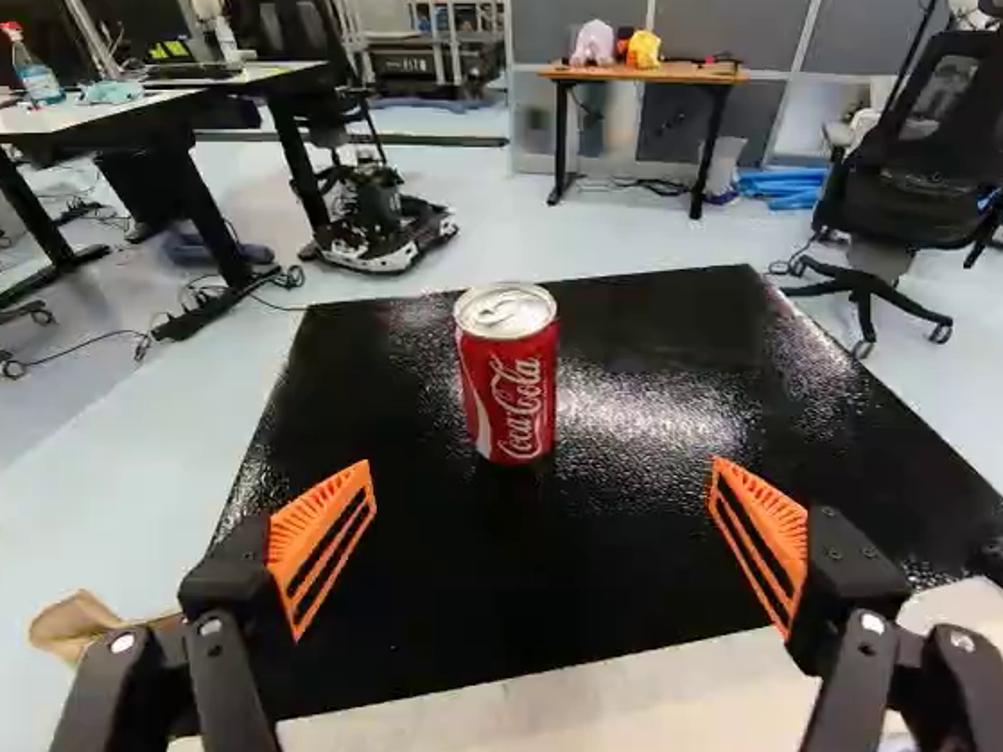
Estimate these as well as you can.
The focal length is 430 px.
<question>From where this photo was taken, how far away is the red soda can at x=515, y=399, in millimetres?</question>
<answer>237</answer>
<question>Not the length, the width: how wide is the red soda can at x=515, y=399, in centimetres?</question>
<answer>5.4</answer>
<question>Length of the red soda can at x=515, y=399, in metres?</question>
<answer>0.112</answer>
